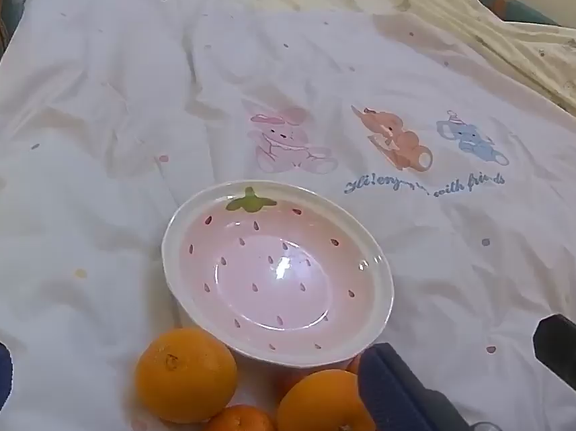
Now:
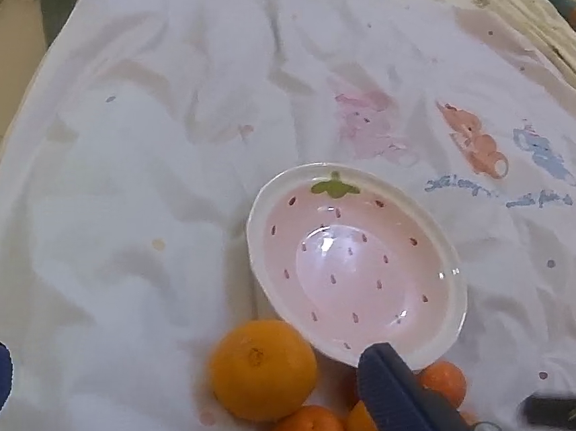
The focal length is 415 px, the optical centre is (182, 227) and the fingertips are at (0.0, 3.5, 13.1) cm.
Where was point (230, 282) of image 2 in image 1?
[152, 301]
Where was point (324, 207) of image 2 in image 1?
[241, 222]
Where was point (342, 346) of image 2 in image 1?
[267, 347]
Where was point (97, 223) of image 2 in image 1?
[26, 260]
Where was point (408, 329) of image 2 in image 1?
[336, 324]
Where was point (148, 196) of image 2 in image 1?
[71, 231]
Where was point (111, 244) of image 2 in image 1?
[39, 277]
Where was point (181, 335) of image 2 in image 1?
[109, 353]
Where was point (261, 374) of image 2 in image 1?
[178, 377]
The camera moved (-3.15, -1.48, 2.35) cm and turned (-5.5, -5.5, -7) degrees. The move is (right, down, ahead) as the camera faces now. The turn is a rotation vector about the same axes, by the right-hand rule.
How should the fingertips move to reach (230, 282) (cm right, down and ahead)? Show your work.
Same point in image 1: (152, 301)
Lens distortion: small
Without the rotation = (152, 301) rotated by (5.5, 5.5, 7) degrees = (186, 259)
Shift in x = 186 - 230 = -44 px
Pixels from centre = 186 - 182 = 4 px
Depth = (focal length * move right - pixels from centre * move ahead) / shift = (415 * (-3.15) - 4 * 2.35) / (-44) = (-1307.25 - 9.4) / (-44) = -1316.65 / (-44) = 29.9 cm
Right of the camera = (x - centre x) * depth / focal length = (230 - 182) * 29.9 / 415 = 3.5 cm
Down from the camera = (y - centre y) * depth / focal length = (282 - 227) * 29.9 / 415 = 4.0 cm
Offset = (right, down, depth) - fingertips = (3.5, 4.0, 29.9) - (0.0, 3.5, 13.1) = (3.5, 0.5, 16.8) cm
Would the fingertips close on that exact spot? no
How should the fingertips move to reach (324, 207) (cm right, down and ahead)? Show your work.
Same point in image 1: (241, 222)
Lens distortion: too large to triangulate
Depth ~ 35.5 cm
Right of the camera ~ 12.7 cm
Down from the camera ~ -1.7 cm
Offset = (right, down, depth) - fingertips = (12.7, -1.7, 35.5) - (0.0, 3.5, 13.1) = (12.7, -5.2, 22.4) cm
Would the fingertips close on that exact spot? no
